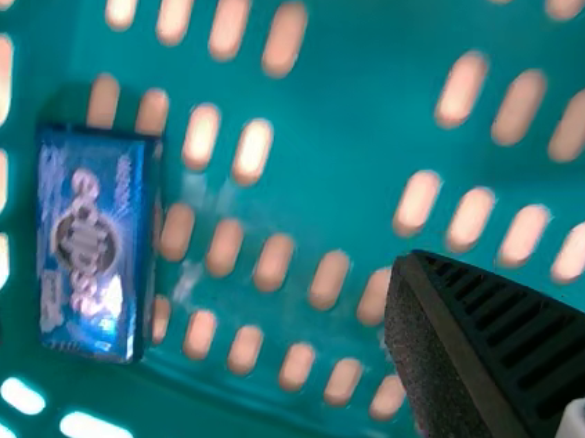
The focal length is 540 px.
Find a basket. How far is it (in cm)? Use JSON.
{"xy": [372, 79], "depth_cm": 16.9}
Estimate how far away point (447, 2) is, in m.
0.159
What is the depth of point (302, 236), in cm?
18.8
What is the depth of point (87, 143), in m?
0.168
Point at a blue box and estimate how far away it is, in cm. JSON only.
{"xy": [98, 176], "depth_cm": 17.0}
